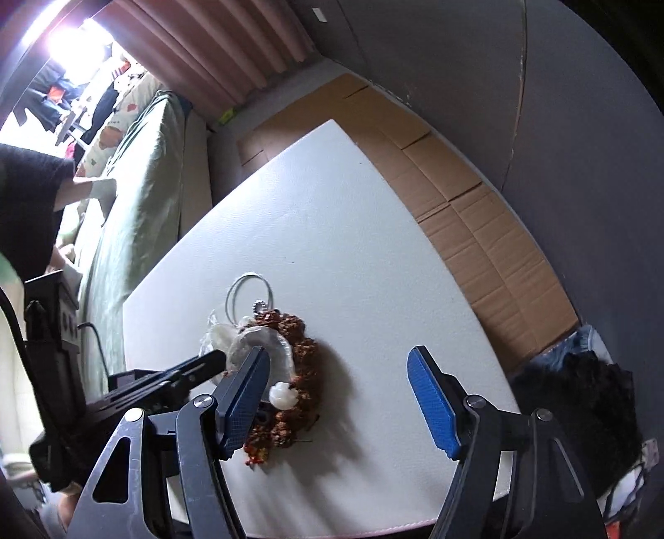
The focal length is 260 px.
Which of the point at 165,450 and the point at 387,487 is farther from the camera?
the point at 387,487

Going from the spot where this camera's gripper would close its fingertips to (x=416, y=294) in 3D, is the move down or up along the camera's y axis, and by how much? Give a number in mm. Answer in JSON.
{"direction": "up", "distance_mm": 30}

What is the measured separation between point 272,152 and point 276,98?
493mm

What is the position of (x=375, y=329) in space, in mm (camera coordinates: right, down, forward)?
(26, 29, 166)

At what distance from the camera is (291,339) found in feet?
0.545

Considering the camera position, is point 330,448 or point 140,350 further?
point 140,350

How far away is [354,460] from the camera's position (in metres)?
0.147

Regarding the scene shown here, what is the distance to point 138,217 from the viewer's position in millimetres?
464

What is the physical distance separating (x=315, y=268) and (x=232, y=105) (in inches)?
61.78

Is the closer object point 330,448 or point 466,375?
point 466,375

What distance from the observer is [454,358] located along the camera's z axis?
14.0 cm

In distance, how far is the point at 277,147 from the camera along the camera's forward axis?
94.8cm

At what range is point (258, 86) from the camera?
111.1cm

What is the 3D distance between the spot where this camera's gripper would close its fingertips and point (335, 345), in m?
0.046

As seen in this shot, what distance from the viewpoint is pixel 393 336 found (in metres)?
0.160

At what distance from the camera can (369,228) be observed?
186 millimetres

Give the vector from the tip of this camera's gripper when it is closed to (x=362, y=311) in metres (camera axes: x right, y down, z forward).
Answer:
(0.017, -0.018, 0.044)

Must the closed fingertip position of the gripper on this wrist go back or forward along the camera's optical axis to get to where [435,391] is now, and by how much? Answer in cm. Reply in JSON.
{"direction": "back", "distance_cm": 4.7}

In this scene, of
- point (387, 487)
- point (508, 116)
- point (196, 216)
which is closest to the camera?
point (387, 487)

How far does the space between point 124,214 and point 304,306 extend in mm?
628

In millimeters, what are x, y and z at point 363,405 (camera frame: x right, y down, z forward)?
(18, 80, 156)

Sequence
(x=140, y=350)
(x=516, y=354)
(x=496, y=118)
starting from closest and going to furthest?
(x=140, y=350) → (x=496, y=118) → (x=516, y=354)

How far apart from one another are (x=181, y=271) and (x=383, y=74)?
964 mm

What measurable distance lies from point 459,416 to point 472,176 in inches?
28.52

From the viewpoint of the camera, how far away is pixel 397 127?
741 mm

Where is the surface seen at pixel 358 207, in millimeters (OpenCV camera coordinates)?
(18, -61, 194)

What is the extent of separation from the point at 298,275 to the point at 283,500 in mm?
194
